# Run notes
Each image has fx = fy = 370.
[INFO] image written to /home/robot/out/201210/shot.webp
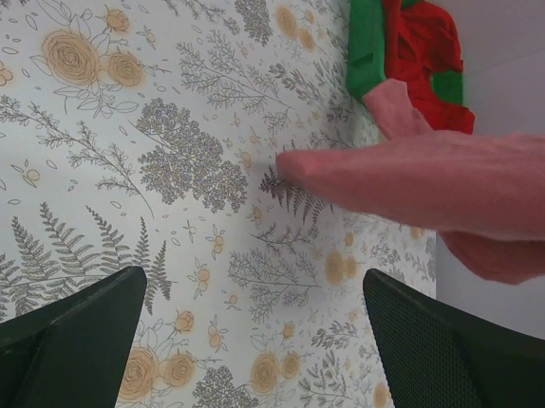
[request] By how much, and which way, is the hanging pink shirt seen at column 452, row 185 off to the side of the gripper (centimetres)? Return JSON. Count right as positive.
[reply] {"right_cm": 14.8}
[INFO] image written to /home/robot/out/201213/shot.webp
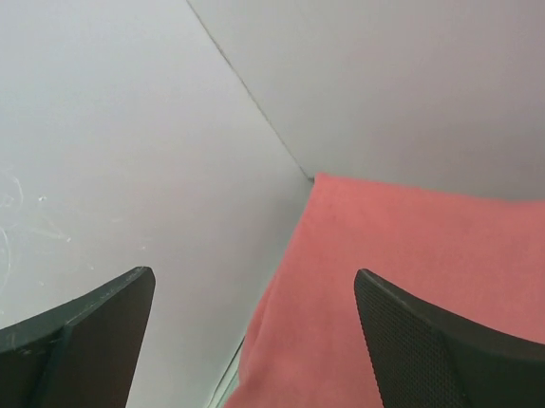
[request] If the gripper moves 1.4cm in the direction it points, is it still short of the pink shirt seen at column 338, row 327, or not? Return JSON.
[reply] {"result": true}
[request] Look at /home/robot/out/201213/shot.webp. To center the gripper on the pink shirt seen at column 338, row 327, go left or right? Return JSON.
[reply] {"result": "right"}
